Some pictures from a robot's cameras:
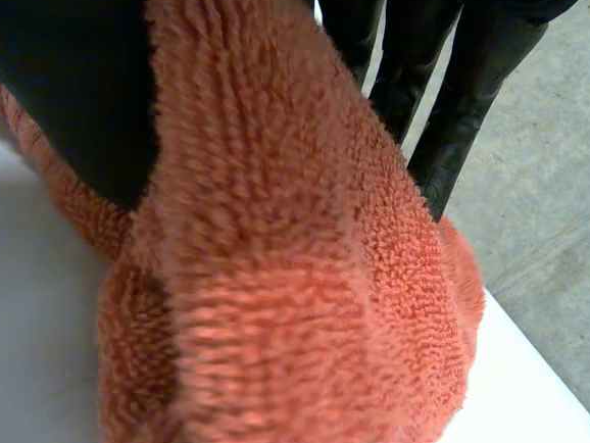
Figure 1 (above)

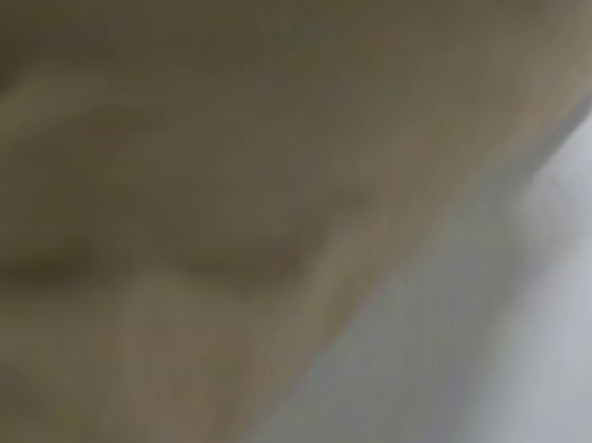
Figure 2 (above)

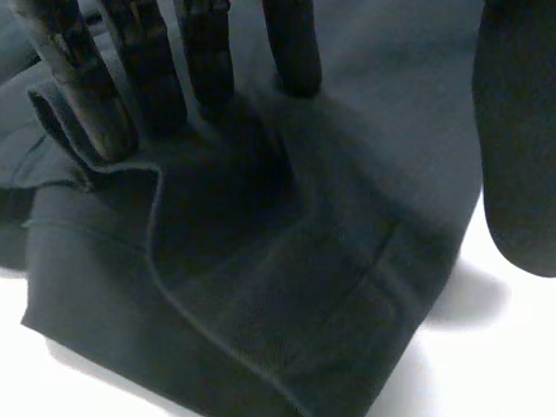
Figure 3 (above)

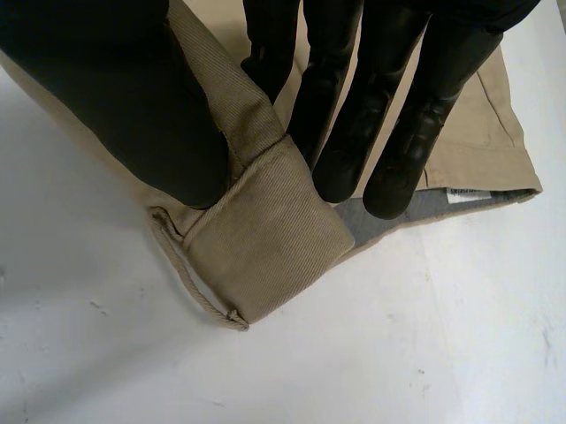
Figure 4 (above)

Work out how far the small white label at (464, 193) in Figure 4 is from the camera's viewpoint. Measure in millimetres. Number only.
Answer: 284
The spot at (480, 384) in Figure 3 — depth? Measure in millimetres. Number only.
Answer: 203
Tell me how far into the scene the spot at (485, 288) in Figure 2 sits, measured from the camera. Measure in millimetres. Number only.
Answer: 158
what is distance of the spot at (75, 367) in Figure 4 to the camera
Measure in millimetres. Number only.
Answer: 117
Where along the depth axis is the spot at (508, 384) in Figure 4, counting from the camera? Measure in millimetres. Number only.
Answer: 276
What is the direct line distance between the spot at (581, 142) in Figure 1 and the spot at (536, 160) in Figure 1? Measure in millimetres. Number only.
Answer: 59
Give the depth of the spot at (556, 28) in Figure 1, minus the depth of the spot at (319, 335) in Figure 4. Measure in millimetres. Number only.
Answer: 437
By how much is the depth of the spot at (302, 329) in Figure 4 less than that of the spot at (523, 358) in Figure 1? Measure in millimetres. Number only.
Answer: 255
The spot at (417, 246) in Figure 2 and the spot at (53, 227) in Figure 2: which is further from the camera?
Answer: spot at (417, 246) in Figure 2
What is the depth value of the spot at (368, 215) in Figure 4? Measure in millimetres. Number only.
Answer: 213
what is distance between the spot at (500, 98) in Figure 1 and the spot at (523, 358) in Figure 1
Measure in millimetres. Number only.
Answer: 416
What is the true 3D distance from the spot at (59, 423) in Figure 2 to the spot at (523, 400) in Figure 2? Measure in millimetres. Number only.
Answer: 80
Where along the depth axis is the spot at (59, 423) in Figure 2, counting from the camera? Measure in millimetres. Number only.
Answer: 86
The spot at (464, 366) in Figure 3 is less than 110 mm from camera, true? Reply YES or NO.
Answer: NO.
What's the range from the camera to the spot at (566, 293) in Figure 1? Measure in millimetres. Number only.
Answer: 550
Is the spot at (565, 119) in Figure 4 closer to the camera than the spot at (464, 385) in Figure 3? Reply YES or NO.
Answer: NO.
